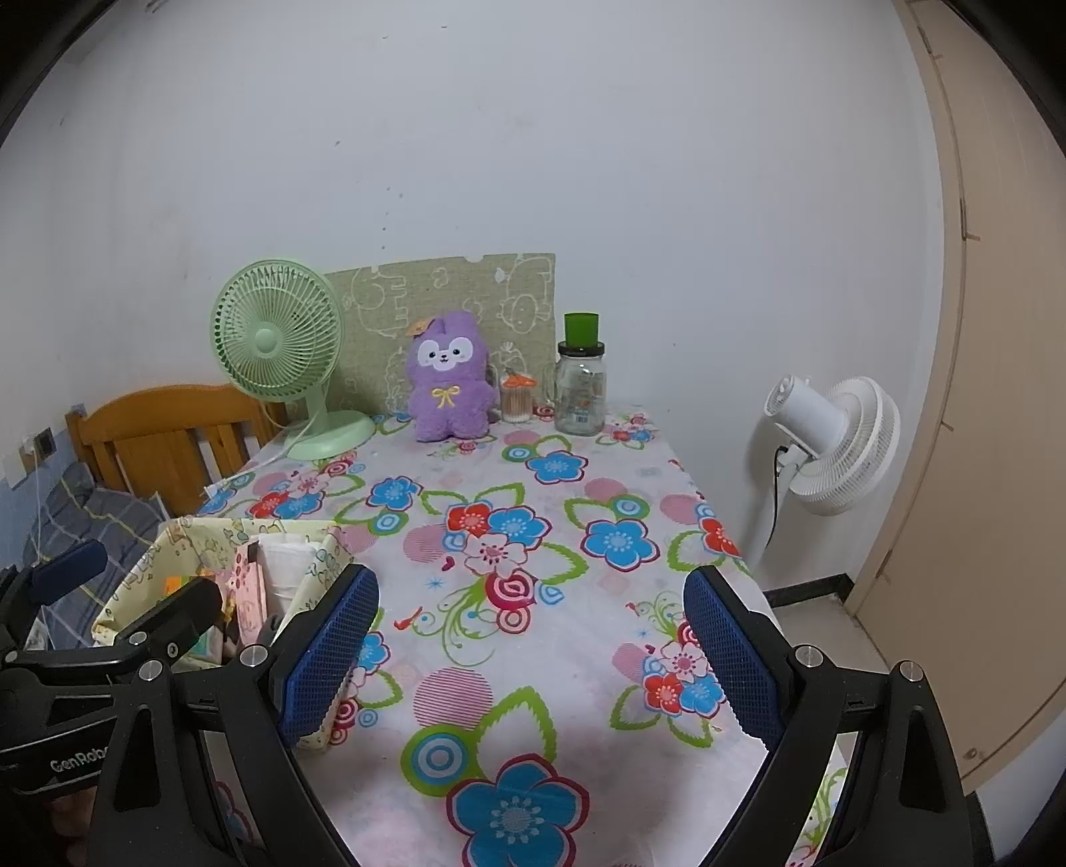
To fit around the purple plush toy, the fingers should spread 13 cm.
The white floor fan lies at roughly 60 cm from the camera.
